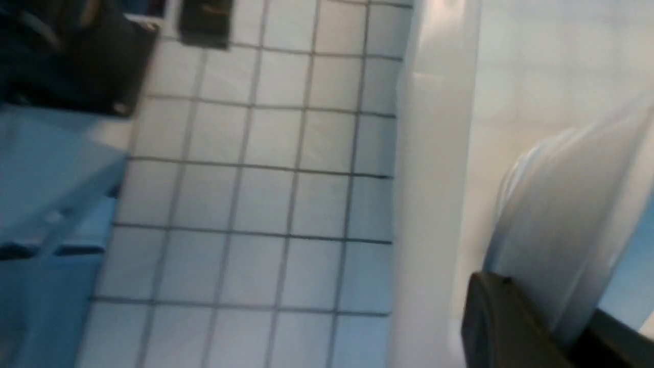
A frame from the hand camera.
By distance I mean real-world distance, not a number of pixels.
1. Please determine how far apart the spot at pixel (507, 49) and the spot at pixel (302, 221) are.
19.2 cm
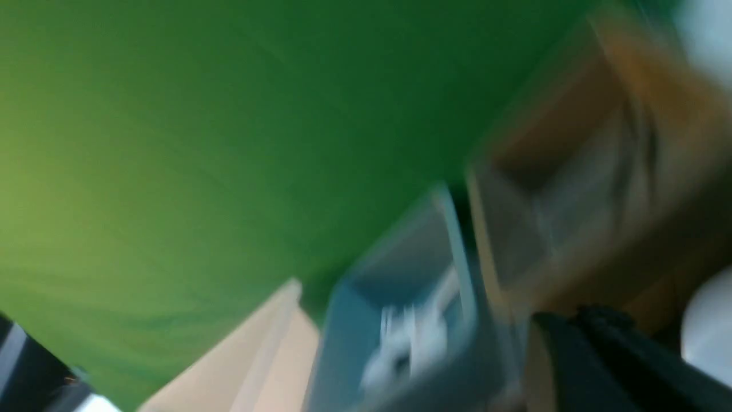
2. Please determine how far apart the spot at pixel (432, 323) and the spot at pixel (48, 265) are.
60.6 cm
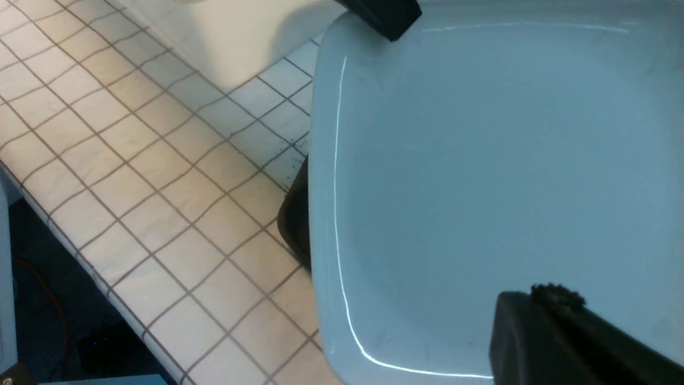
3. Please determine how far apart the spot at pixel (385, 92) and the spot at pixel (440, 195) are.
6.8 cm
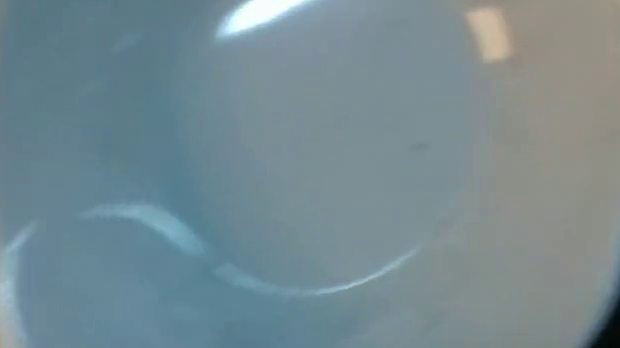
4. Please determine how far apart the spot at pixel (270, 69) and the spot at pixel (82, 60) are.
3.8 cm
